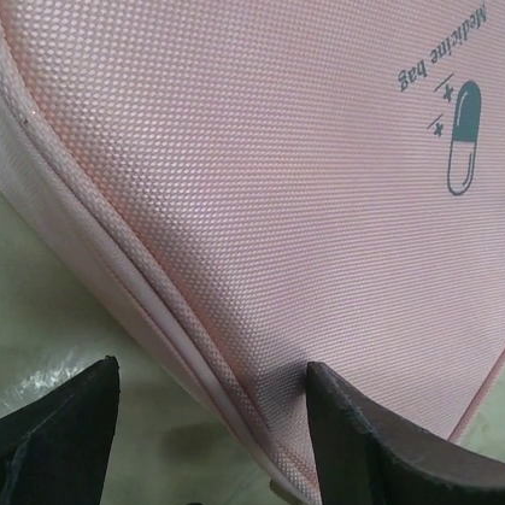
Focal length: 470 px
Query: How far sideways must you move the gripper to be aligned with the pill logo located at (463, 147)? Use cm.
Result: Right by 10.0 cm.
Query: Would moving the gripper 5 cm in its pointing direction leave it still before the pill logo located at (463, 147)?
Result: Yes.
